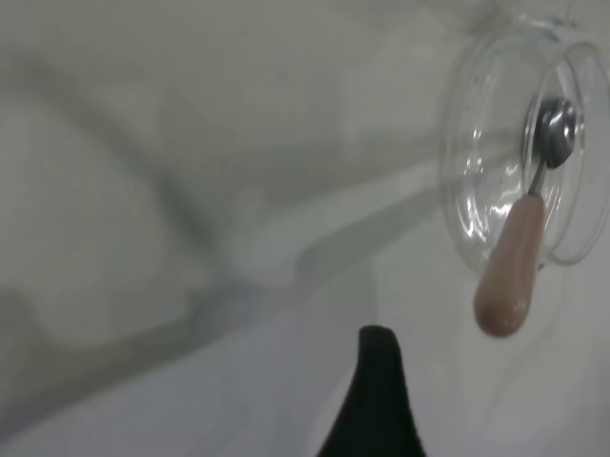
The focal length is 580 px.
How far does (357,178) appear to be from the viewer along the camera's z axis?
176mm

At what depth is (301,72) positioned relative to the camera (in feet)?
0.517

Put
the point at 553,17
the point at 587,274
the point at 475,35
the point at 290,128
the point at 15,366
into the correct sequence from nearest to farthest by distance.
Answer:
the point at 15,366
the point at 290,128
the point at 475,35
the point at 553,17
the point at 587,274

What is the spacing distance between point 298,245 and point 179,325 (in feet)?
0.135

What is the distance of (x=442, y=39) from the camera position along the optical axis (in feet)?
0.652

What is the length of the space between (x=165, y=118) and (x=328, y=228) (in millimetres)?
59

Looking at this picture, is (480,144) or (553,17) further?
(553,17)

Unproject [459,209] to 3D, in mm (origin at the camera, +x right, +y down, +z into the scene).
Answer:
(55, -9, 215)

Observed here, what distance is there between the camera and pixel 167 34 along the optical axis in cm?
12.9

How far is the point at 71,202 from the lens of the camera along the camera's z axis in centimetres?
11.7

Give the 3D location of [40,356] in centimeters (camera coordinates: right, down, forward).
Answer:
(-5.3, 2.4, 11.5)

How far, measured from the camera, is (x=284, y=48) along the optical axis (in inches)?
6.01

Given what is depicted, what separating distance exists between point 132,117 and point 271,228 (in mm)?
46

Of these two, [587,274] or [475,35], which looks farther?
[587,274]

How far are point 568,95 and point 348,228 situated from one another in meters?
0.151

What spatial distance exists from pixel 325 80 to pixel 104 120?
6.6 centimetres

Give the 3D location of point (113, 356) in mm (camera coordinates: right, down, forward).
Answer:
(-42, 26, 126)

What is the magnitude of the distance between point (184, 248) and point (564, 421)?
0.800 feet

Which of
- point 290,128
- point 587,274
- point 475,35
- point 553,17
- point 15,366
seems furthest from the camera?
point 587,274

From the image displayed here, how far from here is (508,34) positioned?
0.226 m

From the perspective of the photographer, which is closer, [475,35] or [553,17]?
[475,35]

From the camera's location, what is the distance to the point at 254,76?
147 millimetres

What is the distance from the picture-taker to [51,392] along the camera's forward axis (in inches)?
4.60
